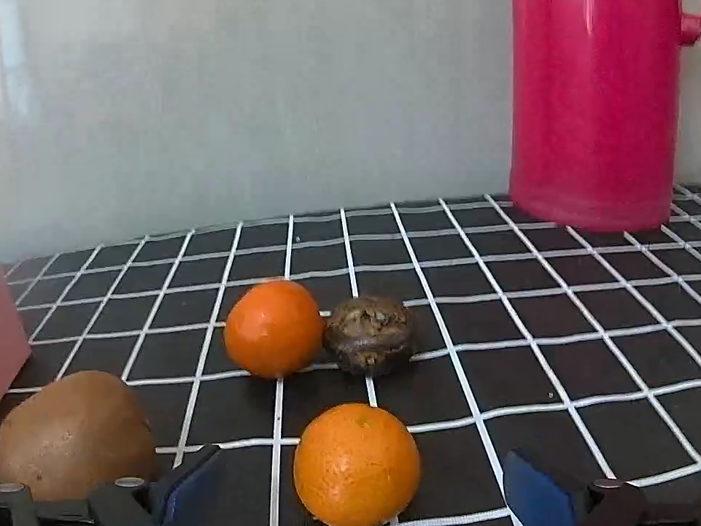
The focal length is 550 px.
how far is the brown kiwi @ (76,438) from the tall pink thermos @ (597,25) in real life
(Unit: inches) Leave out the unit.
14.8
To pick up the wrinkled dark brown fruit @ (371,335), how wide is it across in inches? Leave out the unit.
1.5
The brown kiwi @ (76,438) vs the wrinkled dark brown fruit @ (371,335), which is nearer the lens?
brown kiwi
